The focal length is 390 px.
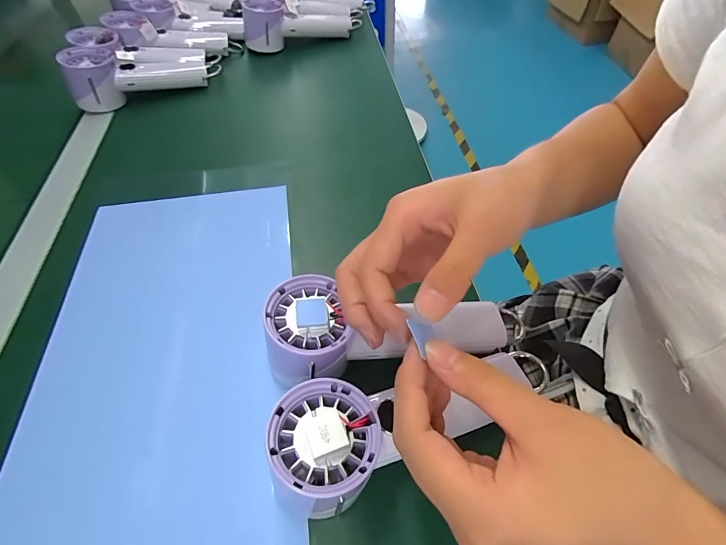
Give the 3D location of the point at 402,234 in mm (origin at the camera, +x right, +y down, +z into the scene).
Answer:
(21, -20, 207)

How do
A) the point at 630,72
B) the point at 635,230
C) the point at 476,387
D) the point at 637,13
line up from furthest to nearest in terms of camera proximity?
the point at 630,72 > the point at 637,13 > the point at 635,230 > the point at 476,387

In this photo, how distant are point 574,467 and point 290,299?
19.1 centimetres

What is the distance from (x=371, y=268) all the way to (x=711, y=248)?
15.8cm

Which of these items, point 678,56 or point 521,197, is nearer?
point 521,197

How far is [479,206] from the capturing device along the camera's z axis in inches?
7.87

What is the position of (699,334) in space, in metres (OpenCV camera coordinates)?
(0.161, 0.030, 0.187)

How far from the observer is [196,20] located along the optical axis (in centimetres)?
63.1

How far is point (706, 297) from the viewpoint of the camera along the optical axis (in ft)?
0.602

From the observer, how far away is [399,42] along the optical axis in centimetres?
238.4

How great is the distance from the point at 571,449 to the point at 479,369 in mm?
47

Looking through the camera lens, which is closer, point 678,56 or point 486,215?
point 486,215

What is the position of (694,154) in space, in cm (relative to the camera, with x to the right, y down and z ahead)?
(16.1, -5.7, 19.0)

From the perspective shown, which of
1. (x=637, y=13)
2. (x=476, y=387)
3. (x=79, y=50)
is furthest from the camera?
(x=637, y=13)

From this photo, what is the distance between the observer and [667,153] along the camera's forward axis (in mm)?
207

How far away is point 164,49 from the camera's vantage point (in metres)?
0.574

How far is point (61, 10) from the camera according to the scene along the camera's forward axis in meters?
0.950

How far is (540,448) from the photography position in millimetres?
158

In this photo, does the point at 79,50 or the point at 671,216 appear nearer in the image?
the point at 671,216

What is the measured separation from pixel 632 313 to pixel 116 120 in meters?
0.621

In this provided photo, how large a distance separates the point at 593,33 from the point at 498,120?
620 millimetres

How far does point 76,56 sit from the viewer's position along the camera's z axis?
506mm
